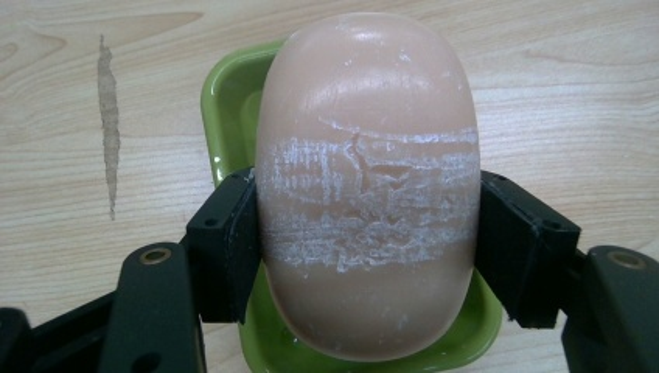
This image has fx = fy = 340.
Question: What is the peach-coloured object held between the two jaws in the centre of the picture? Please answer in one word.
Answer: Soap

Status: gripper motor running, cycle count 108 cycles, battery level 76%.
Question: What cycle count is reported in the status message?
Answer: The reported cycle count is 108 cycles.

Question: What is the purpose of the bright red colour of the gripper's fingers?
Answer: The gripper's fingers are black, not red.

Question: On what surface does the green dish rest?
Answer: On a light wood-grain surface.

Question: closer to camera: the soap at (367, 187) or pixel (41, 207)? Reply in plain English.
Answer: Checking the soap at (367, 187) against pixel (41, 207), the one with less depth is the soap at (367, 187).

